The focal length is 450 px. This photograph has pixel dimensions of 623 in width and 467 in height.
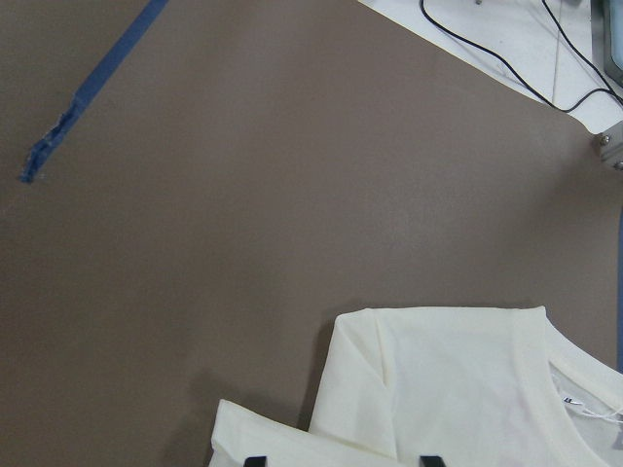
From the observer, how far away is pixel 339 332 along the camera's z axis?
259 millimetres

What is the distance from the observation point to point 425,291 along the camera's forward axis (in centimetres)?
29.1

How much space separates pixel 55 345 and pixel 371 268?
17.6 cm

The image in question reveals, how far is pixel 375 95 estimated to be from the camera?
0.339 metres

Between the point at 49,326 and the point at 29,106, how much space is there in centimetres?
12.4

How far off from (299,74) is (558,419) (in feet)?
0.945

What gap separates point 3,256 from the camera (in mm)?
218

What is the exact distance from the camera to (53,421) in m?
0.200

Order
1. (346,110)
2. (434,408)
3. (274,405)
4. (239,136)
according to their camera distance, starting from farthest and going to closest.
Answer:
(346,110) → (239,136) → (434,408) → (274,405)

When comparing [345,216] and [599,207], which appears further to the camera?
[599,207]

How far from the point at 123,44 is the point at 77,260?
0.143 metres

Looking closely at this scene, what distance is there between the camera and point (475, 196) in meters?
0.336

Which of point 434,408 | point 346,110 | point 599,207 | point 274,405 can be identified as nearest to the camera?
point 274,405

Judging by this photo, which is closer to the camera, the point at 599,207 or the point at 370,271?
the point at 370,271

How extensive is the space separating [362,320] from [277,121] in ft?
0.462

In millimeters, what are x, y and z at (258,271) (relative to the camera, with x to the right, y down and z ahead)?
(-31, 20, 258)

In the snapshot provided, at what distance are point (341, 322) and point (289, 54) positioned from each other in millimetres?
194

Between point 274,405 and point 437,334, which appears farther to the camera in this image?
point 437,334

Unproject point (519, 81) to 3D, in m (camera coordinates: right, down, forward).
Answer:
(0.264, -0.197, 0.575)

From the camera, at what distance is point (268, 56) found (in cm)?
31.8

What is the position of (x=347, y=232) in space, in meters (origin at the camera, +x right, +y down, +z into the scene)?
(0.022, -0.003, 0.288)

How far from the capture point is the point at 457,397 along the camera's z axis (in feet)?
0.886

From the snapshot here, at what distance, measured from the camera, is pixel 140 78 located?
10.95 inches
